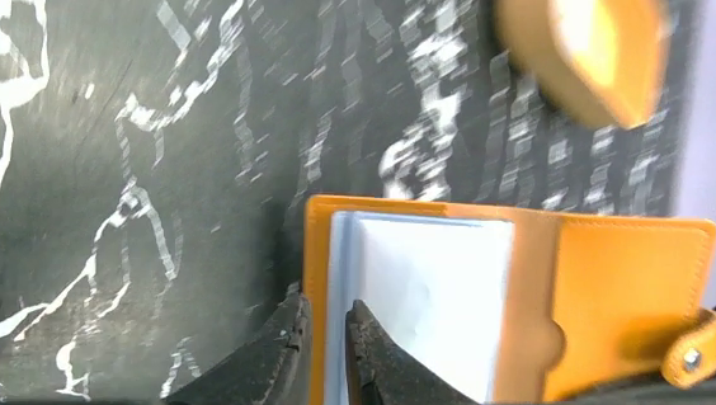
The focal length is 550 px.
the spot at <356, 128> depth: 28.1 centimetres
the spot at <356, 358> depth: 10.4 centimetres
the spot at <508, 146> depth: 39.1 centimetres
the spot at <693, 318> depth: 21.8 centimetres
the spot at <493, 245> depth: 20.1 centimetres
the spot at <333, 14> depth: 26.4 centimetres
